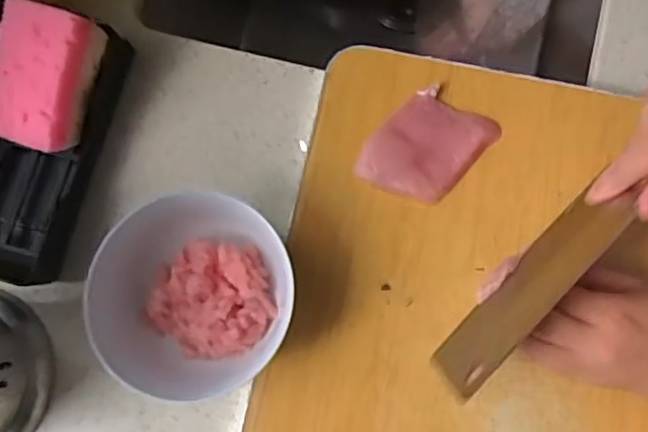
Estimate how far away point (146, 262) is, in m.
0.38
